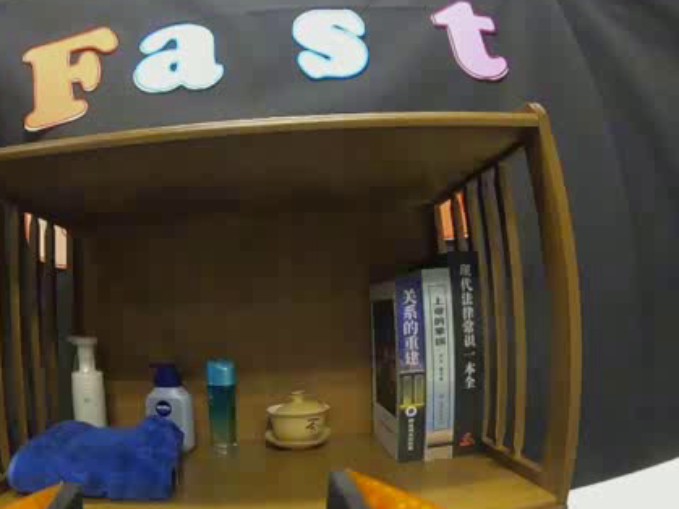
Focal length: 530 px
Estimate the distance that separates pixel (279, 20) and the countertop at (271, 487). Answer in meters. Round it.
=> The segment joining pixel (279, 20) and the countertop at (271, 487) has a length of 1.4 m.
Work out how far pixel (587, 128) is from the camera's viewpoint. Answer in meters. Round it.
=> Pixel (587, 128) sits 1.4 m from the camera.
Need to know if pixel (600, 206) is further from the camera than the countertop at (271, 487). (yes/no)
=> Yes
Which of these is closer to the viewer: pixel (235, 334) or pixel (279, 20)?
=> Comparing pixel (235, 334) and pixel (279, 20), the smaller distance from the camera belongs to pixel (235, 334).
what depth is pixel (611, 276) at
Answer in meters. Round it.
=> The distance from the camera to pixel (611, 276) is 1.4 m.
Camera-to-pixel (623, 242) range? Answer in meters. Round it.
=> From where the picture was taken, pixel (623, 242) is about 1.4 m away.
